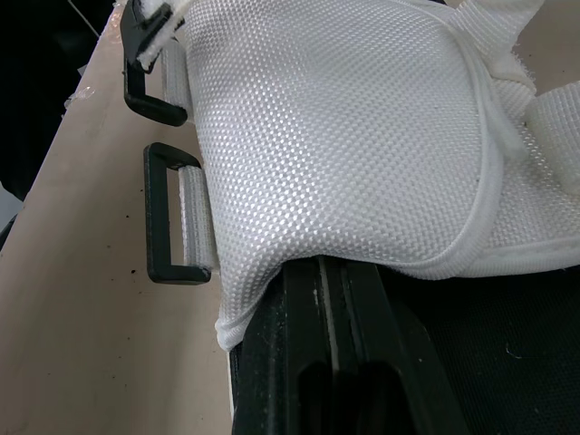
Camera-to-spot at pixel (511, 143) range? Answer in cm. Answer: 9.4cm
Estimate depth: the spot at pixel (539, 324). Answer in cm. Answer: 9.2cm
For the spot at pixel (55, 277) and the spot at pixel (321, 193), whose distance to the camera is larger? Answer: the spot at pixel (55, 277)
